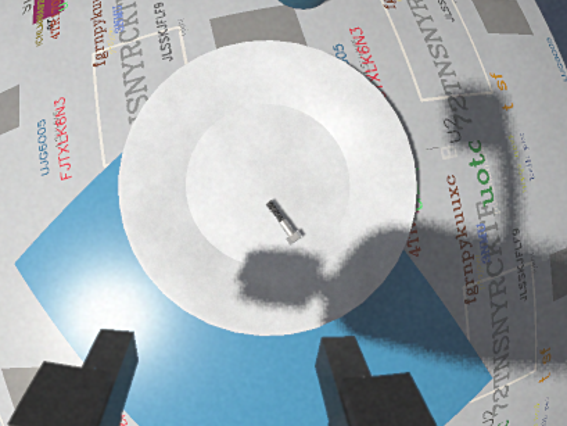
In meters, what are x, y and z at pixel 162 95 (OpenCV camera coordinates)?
(-0.072, -0.073, 0.199)

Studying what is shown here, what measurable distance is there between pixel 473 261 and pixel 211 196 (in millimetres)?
182

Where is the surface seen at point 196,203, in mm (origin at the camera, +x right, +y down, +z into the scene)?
(-52, -6, 209)

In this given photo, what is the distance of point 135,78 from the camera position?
8.56 inches

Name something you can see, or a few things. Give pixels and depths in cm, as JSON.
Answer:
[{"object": "plate", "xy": [253, 157], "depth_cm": 21.3}, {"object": "bolt", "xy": [284, 224], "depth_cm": 20.5}]

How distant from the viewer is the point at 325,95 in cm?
21.2

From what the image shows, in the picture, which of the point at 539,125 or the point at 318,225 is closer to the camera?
the point at 318,225

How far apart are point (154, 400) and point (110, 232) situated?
11.7cm

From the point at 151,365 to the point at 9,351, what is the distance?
0.401 feet

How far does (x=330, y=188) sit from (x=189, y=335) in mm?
126

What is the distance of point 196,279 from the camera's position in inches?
7.77

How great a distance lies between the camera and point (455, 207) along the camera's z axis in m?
0.224

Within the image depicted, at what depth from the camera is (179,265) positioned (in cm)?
19.7

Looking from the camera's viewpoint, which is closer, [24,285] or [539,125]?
[24,285]

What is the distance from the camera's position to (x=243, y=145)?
0.700 feet

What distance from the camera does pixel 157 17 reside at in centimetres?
22.2

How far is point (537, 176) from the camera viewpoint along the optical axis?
23.1 cm
